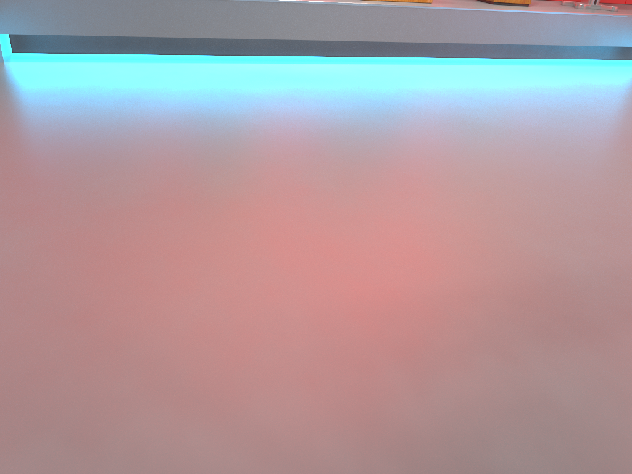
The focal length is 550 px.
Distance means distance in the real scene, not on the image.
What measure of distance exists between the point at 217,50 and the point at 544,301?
2.00m

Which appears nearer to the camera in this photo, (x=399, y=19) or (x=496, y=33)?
(x=399, y=19)

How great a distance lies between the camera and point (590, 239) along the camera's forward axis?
102cm

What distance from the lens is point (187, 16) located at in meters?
2.13

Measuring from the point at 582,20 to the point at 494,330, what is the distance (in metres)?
2.51

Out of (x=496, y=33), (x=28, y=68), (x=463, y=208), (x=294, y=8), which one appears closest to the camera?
(x=463, y=208)

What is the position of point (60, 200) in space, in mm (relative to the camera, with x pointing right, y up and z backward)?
(-474, 68, -1016)

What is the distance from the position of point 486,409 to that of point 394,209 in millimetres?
528

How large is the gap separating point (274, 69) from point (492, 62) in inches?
46.9

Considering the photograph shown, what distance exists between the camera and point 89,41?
224cm

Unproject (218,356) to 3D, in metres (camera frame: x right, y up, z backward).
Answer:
(-0.12, -0.14, -0.66)

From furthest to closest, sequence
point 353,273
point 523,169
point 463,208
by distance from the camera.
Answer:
point 523,169, point 463,208, point 353,273

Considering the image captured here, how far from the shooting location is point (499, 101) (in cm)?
197

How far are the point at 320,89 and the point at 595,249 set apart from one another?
1226 mm

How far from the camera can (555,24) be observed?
264cm

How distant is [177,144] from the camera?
133 cm

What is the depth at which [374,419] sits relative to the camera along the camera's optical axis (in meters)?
0.59

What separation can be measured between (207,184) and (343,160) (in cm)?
35

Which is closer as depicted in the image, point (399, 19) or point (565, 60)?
point (399, 19)

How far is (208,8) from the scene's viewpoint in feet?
7.01

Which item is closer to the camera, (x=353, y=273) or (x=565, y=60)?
(x=353, y=273)

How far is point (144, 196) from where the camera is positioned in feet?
3.46

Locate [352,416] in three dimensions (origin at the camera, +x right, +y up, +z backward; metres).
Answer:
(0.04, -0.19, -0.59)
